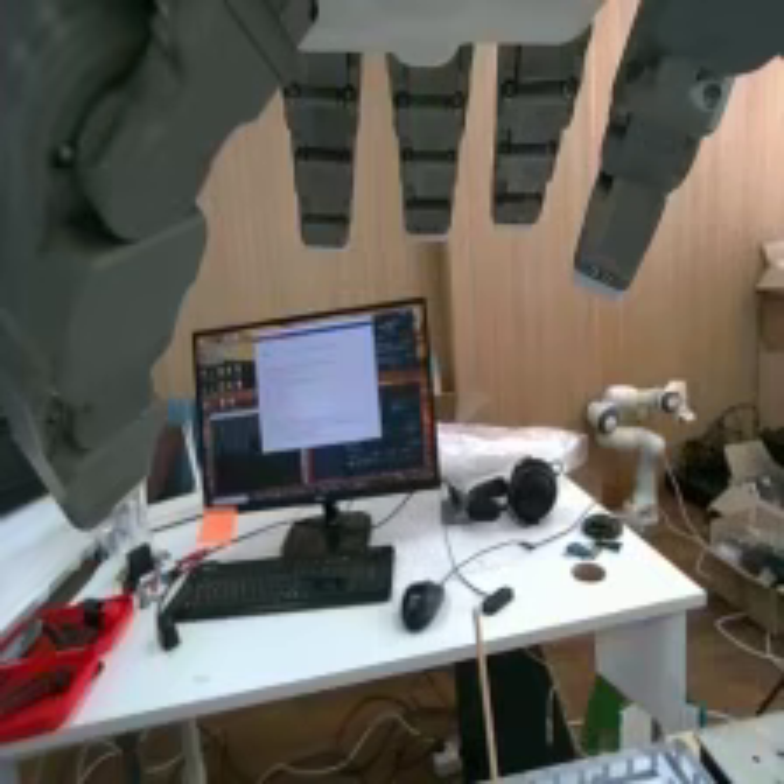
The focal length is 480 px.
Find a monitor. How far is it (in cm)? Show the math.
Location: (320, 411)
Edge pixels: (199, 439), (433, 420)
Size in pixels = √((433 - 199)² + (439 - 420)²) = 235 px
Actual size ≈ 52.6 cm
Distance from the camera = focal length · actual size / size in pixels = 480 · 52.6 / 235 = 107.4 cm
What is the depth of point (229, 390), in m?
1.076
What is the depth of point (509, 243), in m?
2.480
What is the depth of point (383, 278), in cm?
259.6
